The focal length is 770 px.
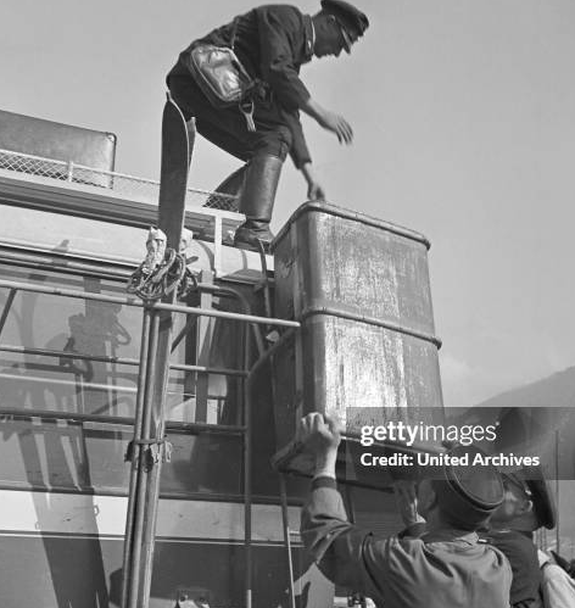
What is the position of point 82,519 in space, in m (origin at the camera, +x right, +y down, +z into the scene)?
(-0.94, 0.99, 3.50)

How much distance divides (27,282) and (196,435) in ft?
3.93

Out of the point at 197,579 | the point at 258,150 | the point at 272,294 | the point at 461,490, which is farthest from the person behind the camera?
the point at 258,150

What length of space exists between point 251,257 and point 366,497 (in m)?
1.53

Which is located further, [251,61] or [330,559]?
[251,61]

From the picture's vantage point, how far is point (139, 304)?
3.46m

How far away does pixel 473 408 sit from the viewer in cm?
483

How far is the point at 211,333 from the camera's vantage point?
423 cm

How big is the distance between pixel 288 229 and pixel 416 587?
218 centimetres

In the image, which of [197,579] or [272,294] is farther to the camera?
[272,294]

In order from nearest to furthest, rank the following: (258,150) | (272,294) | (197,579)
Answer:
(197,579), (272,294), (258,150)

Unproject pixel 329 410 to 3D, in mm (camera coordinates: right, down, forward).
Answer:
(193, 486, 3496)

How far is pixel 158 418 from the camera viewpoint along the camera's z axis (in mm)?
3334

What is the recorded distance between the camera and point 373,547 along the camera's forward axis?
244cm

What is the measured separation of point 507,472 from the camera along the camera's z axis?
3.90m

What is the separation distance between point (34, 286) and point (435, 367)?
2.05 metres

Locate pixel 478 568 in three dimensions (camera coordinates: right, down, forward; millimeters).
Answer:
(619, 859, 2463)

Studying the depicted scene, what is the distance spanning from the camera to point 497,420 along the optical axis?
16.2 ft

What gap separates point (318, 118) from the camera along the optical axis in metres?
4.80

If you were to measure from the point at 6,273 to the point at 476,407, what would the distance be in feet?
9.77

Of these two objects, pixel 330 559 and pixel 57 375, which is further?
pixel 57 375

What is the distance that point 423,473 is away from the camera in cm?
379

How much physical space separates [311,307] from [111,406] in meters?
1.15
